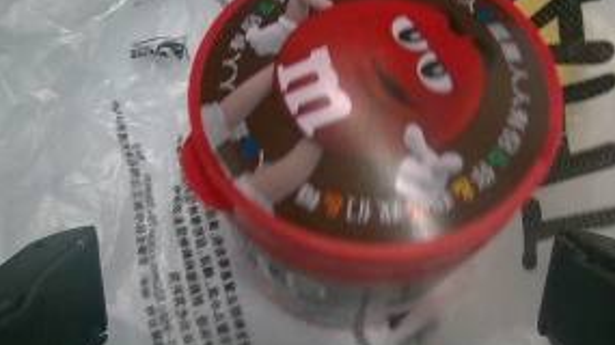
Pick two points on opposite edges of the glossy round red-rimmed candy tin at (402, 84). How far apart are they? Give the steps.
Actual size ≈ 6.3 cm
Opposite edges: (236, 223), (505, 0)
Apparent size = √((505 − 236)² + (223 − 0)²) = 349 px
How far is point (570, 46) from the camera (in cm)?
11.4
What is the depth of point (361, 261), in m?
0.073
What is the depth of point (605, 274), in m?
0.073
